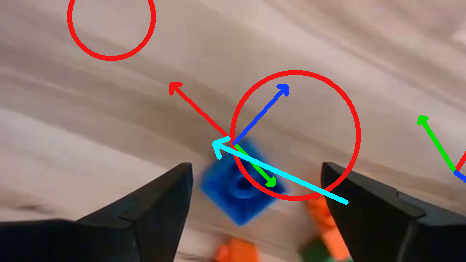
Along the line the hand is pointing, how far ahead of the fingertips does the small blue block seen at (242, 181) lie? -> 2.4 cm.
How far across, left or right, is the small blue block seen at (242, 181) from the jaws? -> It's 0.7 cm to the left.
